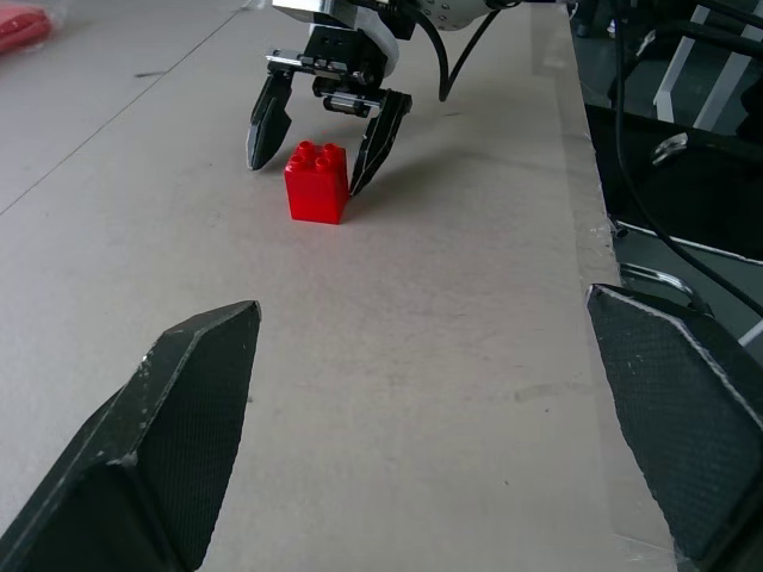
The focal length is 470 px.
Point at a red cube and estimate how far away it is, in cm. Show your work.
Pixel: (315, 181)
Edges: (316, 145), (316, 222)
Apparent size = 222 − 145 = 77 px
Physical size ≈ 4.7 cm
Distance = focal length × physical size / apparent size = 470 × 4.7 / 77 = 28.7 cm
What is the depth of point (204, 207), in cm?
30.7
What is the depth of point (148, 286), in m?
0.268
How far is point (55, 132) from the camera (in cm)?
36.4
